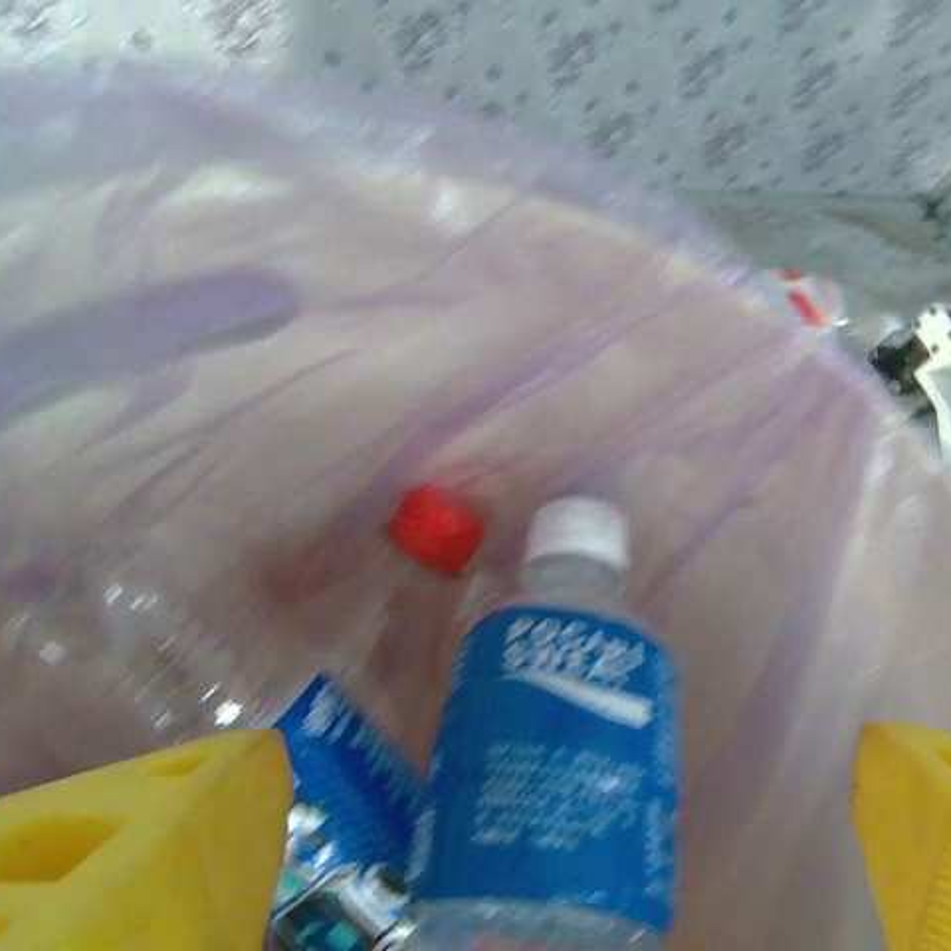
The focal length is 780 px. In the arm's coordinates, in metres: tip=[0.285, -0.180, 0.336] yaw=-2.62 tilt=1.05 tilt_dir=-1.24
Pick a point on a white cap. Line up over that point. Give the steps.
White cap: at (575, 531)
Spot straight below the gripper: (432, 863)
Gap right in the picture ≈ 0.035 m
Gap up in the picture ≈ 0.092 m
Picture right, in the arm's axes = (cos(yaw), sin(yaw)) = (cos(-2.62), sin(-2.62)) = (-0.867, -0.498)
Picture up, in the arm's axes = (-sin(yaw), cos(yaw)) = (0.498, -0.867)
Move = gap right × picture right + gap up × picture up = 0.035 × (-0.867, -0.498) + 0.092 × (0.498, -0.867) = (0.015, -0.097) m
Target = tip + move = (0.285, -0.180) + (0.015, -0.097) = (0.300, -0.277) m
Length of the move = √(0.015² + (-0.097)²) = 0.098 m
Lined up to begin with (within 0.02 m)? 0.098 ≥ 0.02, so no
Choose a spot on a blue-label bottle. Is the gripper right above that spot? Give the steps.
Blue-label bottle: at (551, 763)
Spot straight below the gripper: (432, 863)
Gap right in the picture ≈ 0.023 m
Gap up in the picture ≈ 0.020 m
Picture right, in the arm's axes = (cos(yaw), sin(yaw)) = (cos(-2.62), sin(-2.62)) = (-0.867, -0.498)
Picture up, in the arm's axes = (-sin(yaw), cos(yaw)) = (0.498, -0.867)
Move = gap right × picture right + gap up × picture up = 0.023 × (-0.867, -0.498) + 0.020 × (0.498, -0.867) = (-0.010, -0.029) m
Target = tip + move = (0.285, -0.180) + (-0.010, -0.029) = (0.275, -0.209) m
Length of the move = √((-0.010)² + (-0.029)²) = 0.031 m
Lined up (within 0.02 m)? 0.031 ≥ 0.02, so no
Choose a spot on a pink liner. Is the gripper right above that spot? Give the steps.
Pink liner: at (745, 395)
Spot straight below the gripper: (432, 863)
Gap right in the picture ≈ 0.060 m
Gap up in the picture ≈ 0.102 m
Picture right, in the arm's axes = (cos(yaw), sin(yaw)) = (cos(-2.62), sin(-2.62)) = (-0.867, -0.498)
Picture up, in the arm's axes = (-sin(yaw), cos(yaw)) = (0.498, -0.867)
Move = gap right × picture right + gap up × picture up = 0.060 × (-0.867, -0.498) + 0.102 × (0.498, -0.867) = (-0.001, -0.118) m
Target = tip + move = (0.285, -0.180) + (-0.001, -0.118) = (0.284, -0.298) m
Length of the move = √((-0.001)² + (-0.118)²) = 0.118 m
Lined up (within 0.02 m)? 0.118 ≥ 0.02, so no
